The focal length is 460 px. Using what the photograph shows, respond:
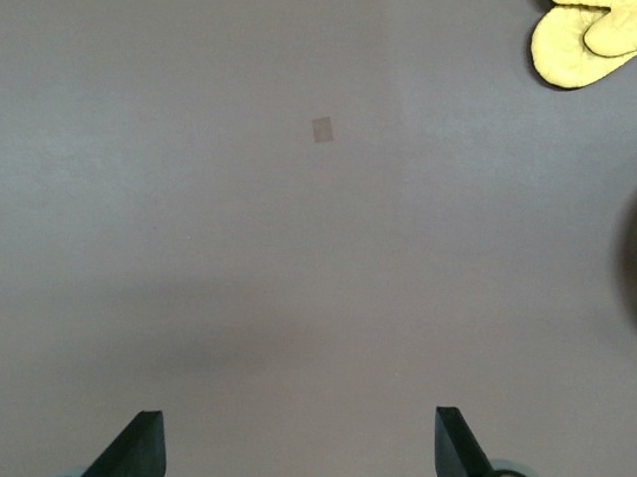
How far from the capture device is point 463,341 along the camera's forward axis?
586mm

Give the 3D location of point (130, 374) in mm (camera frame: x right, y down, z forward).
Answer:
(-253, 184, 619)

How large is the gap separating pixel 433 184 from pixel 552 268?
0.612 ft

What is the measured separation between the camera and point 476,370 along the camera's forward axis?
1.929 ft

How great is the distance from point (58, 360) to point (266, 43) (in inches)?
19.77

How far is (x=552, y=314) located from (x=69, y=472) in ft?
2.263

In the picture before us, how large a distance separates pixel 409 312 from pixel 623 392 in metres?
0.300

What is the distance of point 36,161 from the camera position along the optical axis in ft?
1.970

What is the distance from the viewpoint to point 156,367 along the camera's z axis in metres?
0.615

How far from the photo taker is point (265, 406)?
2.002 feet

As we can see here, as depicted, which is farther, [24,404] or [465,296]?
[24,404]

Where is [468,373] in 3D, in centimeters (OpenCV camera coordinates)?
(19.6, 17.7, 58.9)

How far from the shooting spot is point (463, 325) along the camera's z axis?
584 millimetres

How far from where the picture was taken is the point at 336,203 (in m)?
0.580

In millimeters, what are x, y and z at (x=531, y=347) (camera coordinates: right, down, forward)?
(276, 142, 581)

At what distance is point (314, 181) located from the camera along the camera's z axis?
1.902ft

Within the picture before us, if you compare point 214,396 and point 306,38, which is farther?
point 214,396

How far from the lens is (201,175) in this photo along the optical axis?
58.9cm

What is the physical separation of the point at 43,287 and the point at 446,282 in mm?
531

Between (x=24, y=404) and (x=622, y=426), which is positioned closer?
(x=622, y=426)

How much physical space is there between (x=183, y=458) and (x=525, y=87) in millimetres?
659
